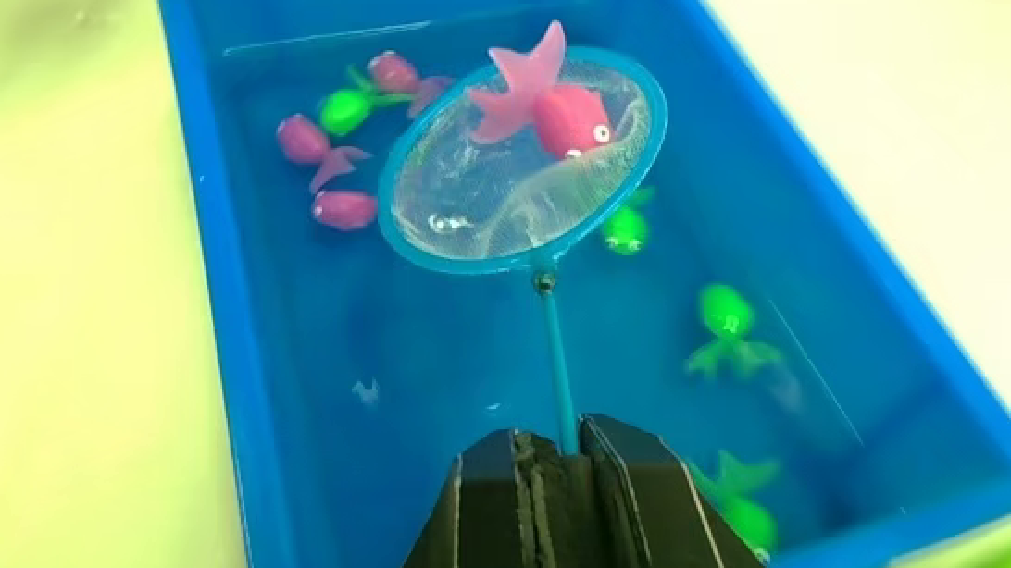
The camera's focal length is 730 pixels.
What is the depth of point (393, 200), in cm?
19.4
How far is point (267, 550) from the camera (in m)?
0.151
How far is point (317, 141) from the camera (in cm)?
26.5
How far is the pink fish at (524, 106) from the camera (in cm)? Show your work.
True size ≈ 2.7 cm
Edges: (477, 128), (573, 85)
Size in pixels = √((573 − 477)² + (128 − 85)²) = 105 px
Depth = focal length × true size / size in pixels = 730 × 2.7 / 105 = 18.8 cm
